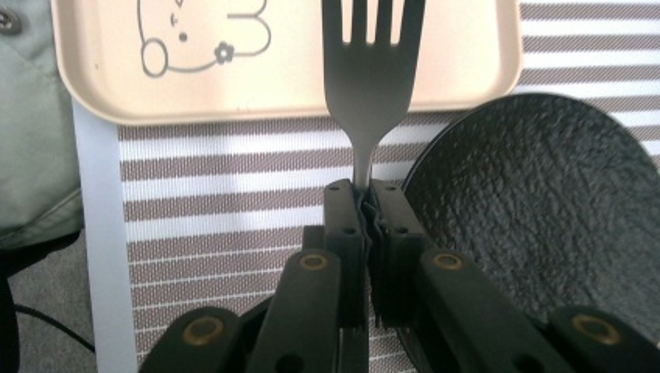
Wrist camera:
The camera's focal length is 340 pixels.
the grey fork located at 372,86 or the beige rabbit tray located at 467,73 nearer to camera The grey fork
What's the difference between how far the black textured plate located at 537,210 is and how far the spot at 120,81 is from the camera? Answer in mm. 40 mm
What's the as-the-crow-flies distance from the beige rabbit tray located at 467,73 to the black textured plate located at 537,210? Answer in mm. 102 mm
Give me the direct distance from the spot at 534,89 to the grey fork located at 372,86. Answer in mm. 187 mm
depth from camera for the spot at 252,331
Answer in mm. 62 mm
